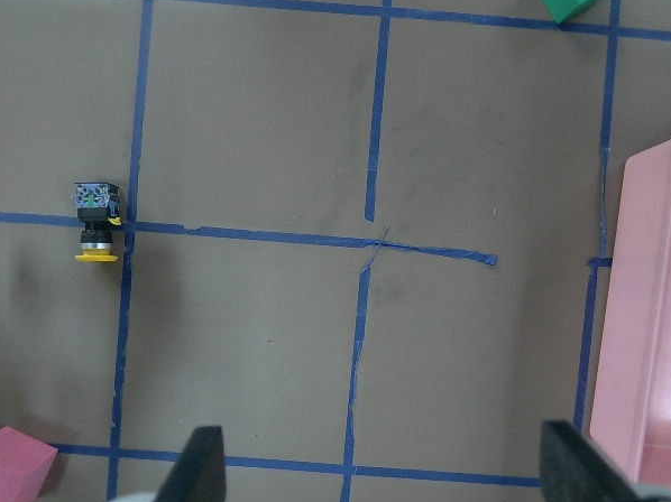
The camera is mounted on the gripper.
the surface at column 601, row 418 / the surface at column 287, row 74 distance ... 18.3 in
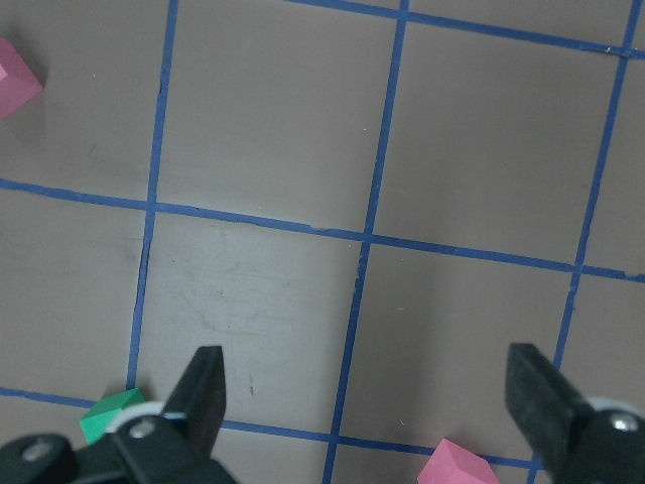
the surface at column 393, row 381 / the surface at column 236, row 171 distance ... 11.5 in
